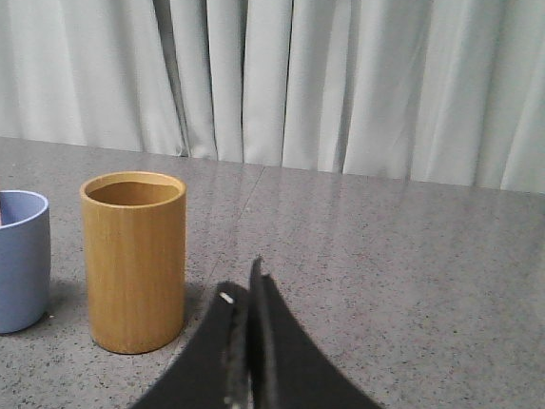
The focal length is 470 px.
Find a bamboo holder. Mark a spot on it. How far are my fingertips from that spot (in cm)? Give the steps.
Where the fingertips would meet: at (249, 316), depth: about 11.7 cm
Bamboo holder: at (133, 210), depth: about 33.8 cm
Forward = object depth - fingertip depth = 33.8 - 11.7 = 22.1 cm
Right of the fingertips: about -7.8 cm
Down from the fingertips: about -1.5 cm
Distance = sqrt(forward^2 + right^2 + down^2) = sqrt(22.1^2 + (-7.8)^2 + (-1.5)^2) = 23.5 cm
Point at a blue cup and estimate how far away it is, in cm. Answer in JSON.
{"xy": [3, 262], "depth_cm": 36.6}
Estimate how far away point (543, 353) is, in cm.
40.3
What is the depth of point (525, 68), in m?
0.716
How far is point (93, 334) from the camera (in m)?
0.392
